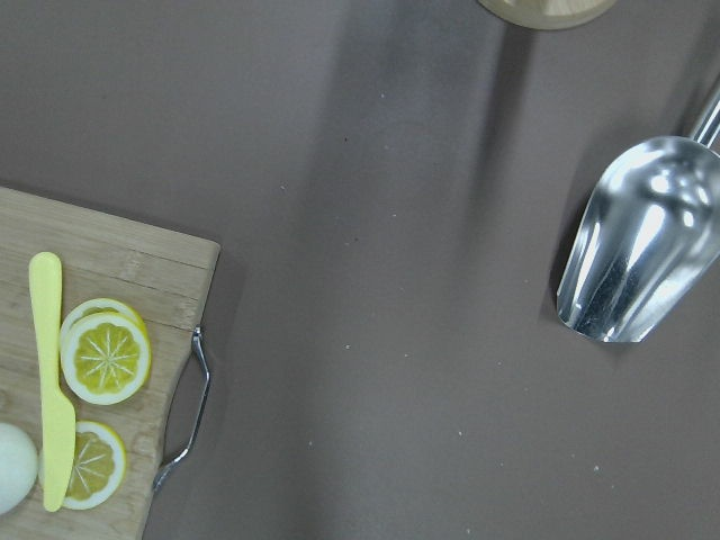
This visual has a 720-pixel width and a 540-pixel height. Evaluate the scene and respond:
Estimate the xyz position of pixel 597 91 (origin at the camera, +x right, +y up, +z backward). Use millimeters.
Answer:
(179, 134, -393)

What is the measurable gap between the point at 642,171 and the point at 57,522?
0.460m

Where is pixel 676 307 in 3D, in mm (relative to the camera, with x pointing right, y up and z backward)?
(231, -29, -380)

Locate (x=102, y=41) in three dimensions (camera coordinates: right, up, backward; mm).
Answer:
(-195, 171, -390)

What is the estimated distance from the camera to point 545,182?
386mm

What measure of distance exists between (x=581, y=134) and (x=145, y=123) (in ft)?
1.065

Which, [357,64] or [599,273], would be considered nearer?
[599,273]

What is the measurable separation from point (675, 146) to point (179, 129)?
1.146 feet

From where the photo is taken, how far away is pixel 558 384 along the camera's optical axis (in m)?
0.375

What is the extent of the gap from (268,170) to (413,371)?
7.14 inches

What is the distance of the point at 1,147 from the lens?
1.260ft

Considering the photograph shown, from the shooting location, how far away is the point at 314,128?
387 mm

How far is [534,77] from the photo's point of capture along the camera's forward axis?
0.393 meters

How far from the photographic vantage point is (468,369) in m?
0.375

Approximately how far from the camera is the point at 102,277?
1.180 feet

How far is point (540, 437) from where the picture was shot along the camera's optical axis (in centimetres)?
37.2

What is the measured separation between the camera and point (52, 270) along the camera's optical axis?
35.5 cm

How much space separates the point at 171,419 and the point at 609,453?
1.025ft

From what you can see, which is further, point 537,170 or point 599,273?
point 537,170

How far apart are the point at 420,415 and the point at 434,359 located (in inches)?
1.62
